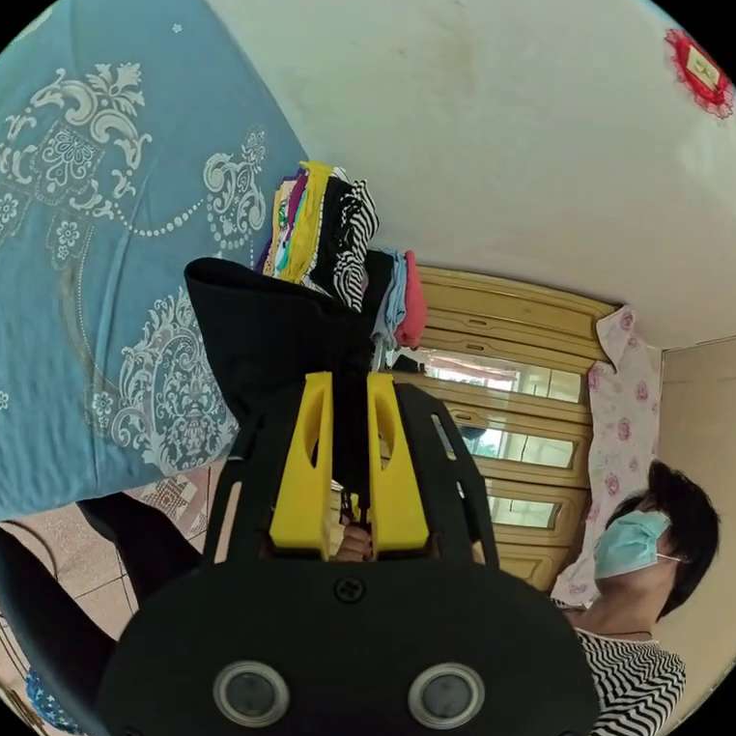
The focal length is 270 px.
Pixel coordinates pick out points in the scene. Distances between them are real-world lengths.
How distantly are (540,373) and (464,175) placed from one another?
143.3 cm

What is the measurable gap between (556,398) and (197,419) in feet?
7.125

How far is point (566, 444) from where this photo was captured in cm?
170.3

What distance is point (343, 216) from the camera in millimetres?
808

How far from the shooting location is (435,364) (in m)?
1.966

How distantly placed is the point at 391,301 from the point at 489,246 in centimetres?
78.7

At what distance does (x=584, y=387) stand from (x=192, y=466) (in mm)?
2395

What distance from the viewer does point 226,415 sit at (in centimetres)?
77.9

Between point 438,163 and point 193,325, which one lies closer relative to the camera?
point 193,325

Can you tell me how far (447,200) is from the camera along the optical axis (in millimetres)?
1200

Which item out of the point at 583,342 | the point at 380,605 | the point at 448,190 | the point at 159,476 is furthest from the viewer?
the point at 583,342

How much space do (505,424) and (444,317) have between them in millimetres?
880

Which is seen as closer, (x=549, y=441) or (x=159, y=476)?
(x=159, y=476)

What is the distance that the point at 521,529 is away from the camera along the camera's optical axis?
1.666 m

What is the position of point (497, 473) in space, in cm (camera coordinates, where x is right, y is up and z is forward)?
(95.7, -75.0, 176.6)

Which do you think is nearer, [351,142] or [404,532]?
[404,532]

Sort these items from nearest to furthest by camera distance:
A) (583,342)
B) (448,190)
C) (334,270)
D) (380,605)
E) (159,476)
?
(380,605) < (159,476) < (334,270) < (448,190) < (583,342)

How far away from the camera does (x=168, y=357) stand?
1.775ft

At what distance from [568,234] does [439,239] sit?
76.6 cm

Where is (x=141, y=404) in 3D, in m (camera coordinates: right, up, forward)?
(-0.503, -0.073, 0.471)

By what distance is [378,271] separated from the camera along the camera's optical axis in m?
1.333

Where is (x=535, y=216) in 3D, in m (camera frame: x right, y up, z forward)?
(0.858, 0.773, 1.125)

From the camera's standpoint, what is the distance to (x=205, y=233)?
0.580 metres
